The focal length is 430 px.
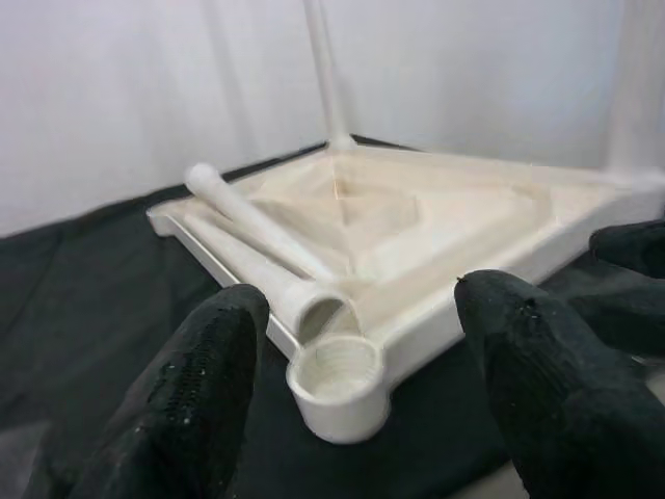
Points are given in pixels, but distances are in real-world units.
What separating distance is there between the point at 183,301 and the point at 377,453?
0.904ft

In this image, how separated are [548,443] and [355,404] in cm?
17.1

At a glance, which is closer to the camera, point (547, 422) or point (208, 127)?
point (547, 422)

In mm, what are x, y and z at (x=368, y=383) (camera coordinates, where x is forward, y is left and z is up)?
(229, -14, -71)

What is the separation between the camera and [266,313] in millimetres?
103

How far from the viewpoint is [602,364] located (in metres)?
0.061

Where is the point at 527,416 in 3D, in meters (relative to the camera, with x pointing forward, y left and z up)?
(0.067, -0.029, -0.026)

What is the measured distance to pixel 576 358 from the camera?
2.46 inches

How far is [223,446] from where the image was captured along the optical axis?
0.070 m

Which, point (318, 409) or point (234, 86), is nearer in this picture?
point (318, 409)

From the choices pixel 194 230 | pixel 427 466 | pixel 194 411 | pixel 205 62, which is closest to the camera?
pixel 194 411

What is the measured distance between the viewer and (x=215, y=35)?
792mm

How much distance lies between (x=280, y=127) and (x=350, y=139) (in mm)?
215

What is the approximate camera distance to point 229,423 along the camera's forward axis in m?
0.072

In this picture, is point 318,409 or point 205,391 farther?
point 318,409

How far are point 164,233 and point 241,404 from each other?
559 millimetres

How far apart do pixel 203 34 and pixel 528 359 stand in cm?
87.6

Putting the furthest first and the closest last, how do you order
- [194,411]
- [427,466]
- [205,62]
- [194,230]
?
[205,62], [194,230], [427,466], [194,411]

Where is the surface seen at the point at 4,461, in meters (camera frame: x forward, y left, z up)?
(0.300, 0.237, -0.147)

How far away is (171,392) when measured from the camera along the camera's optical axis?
62mm

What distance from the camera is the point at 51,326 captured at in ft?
1.502

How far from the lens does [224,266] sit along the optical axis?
370 millimetres
